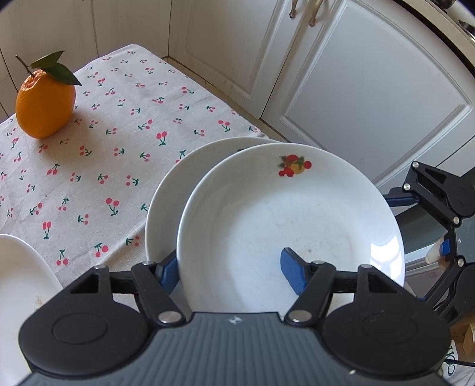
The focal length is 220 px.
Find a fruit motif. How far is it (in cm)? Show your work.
Location: (292, 164)
Edges: (294, 154), (294, 174)
Apparent size = 174 − 154 = 20 px
Real size ≈ 1.6 cm
Depth = focal length × real size / apparent size = 220 × 1.6 / 20 = 17.6 cm
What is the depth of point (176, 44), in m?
0.879
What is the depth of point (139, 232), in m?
0.172
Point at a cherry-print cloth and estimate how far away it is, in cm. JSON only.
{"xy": [78, 189], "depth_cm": 17.6}
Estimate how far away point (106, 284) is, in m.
0.074
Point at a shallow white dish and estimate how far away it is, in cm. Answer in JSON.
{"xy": [245, 212], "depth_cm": 16.9}
